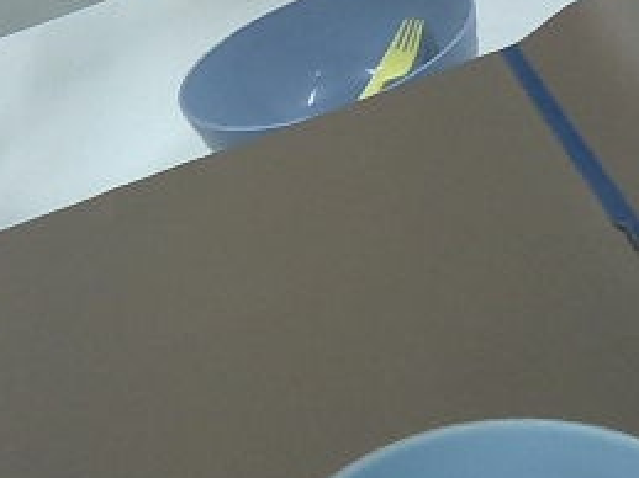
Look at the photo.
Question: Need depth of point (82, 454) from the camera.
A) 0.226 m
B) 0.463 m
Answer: B

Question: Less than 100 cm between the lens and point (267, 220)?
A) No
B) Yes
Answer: B

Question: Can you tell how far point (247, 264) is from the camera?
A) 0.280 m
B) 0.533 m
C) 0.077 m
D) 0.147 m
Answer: B

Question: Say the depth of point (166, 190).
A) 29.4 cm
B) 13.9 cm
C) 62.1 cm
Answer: C

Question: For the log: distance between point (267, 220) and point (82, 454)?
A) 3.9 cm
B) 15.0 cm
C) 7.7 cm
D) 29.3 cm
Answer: B

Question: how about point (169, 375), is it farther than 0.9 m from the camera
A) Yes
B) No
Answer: B

